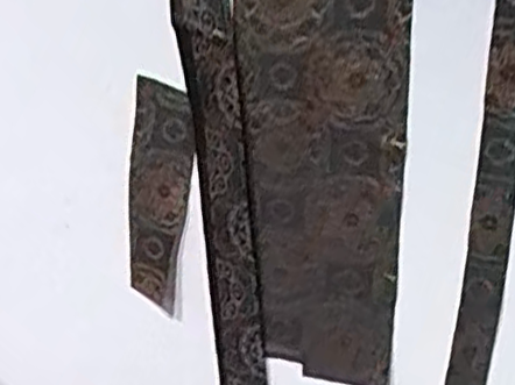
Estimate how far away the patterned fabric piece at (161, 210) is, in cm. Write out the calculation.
Edge pixels: (168, 84), (150, 301)
Actual span ≈ 16.3 cm
Span in pixels = √((168 − 150)² + (301 − 84)²) = 218 px
Focal length ≈ 860 px
Distance from the camera = focal length × actual span ÷ span in pixels = 860 × 16.3 ÷ 218 = 64.3 cm
